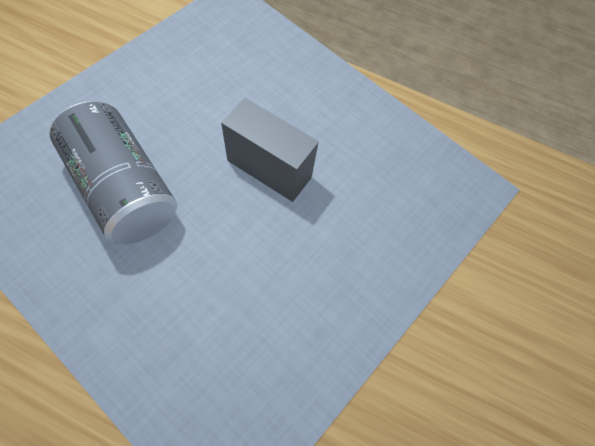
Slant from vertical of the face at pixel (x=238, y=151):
0°
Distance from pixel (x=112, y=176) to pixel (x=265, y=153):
12.9 centimetres
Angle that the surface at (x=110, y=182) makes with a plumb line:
80°
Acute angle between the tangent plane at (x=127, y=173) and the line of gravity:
72°
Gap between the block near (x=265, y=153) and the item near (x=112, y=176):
6.8 centimetres
